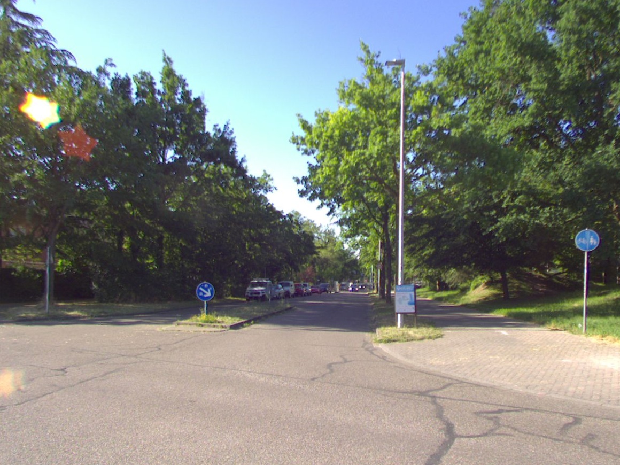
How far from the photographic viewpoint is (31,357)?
10105 mm

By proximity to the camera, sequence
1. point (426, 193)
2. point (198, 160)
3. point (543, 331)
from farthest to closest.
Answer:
1. point (198, 160)
2. point (426, 193)
3. point (543, 331)

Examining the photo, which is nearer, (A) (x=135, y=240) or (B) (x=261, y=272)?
(A) (x=135, y=240)

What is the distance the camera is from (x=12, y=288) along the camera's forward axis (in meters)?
34.2

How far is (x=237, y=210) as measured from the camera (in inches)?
1657

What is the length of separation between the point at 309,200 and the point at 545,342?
12506 millimetres

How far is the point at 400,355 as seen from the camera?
1194cm

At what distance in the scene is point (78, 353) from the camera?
10.9 meters

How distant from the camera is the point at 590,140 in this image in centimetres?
2497

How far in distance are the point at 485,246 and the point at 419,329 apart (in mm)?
17895

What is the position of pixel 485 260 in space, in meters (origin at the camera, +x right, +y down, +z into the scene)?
(10.63, 1.66, 32.43)

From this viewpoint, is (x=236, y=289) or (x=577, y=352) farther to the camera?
(x=236, y=289)

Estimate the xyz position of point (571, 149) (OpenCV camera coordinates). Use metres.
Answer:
(12.50, -3.85, 25.83)

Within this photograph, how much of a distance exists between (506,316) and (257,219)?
2297cm

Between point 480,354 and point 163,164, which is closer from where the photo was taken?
point 480,354

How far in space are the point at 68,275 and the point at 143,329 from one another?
25.9m

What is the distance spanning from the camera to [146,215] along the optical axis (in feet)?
100

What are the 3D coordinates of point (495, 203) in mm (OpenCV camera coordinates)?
(9820, -1472, 28371)

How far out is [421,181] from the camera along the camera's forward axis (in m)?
25.0

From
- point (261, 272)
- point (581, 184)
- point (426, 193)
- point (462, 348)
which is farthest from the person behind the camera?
point (261, 272)

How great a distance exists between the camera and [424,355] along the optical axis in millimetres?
11895

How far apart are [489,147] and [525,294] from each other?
2077 centimetres

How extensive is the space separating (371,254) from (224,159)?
3076 cm
